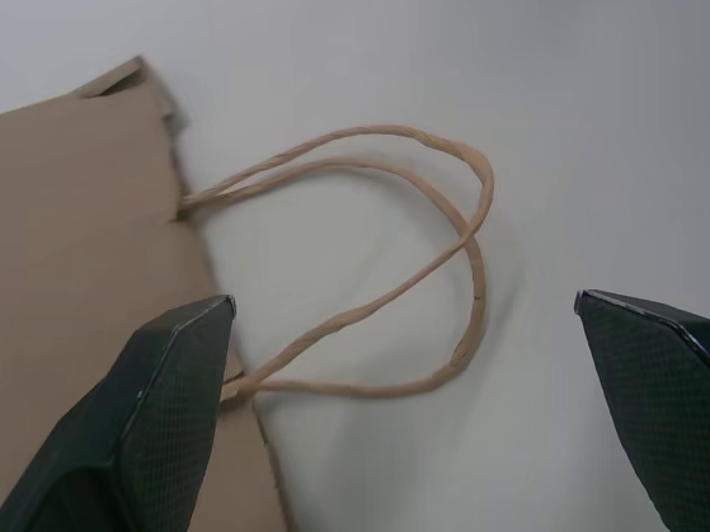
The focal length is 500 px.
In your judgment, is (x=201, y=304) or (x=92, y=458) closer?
(x=92, y=458)

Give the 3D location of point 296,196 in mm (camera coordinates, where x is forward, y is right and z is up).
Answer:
(161, -19, 22)

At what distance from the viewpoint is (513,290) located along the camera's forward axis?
139mm

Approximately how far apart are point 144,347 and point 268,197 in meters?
0.098

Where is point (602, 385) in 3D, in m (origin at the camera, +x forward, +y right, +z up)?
(0.095, 0.047, -0.023)

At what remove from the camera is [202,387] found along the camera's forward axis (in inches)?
3.20

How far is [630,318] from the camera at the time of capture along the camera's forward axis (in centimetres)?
8.3

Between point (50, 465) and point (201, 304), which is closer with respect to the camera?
point (50, 465)

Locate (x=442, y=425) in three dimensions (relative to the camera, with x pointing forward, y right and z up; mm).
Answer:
(125, 22, -40)

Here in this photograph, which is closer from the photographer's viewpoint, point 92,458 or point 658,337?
point 92,458

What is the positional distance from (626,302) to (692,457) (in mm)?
27

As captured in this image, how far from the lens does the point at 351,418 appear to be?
12.6 cm

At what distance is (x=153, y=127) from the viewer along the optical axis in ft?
0.571

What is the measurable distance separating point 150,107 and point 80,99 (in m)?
0.027

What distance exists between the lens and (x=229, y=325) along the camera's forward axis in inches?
3.81

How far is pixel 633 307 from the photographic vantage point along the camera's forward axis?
3.29 inches

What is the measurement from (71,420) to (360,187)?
11.5cm

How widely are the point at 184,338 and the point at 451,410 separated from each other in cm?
7.6

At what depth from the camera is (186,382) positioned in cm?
7.4

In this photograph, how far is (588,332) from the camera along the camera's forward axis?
9.8cm
